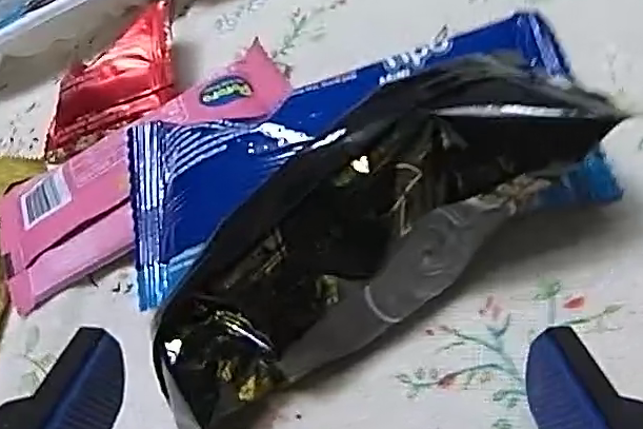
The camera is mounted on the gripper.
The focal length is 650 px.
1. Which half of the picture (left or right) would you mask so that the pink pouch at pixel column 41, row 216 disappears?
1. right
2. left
2
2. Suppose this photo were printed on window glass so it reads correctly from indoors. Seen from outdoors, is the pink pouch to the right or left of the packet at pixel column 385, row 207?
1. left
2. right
2
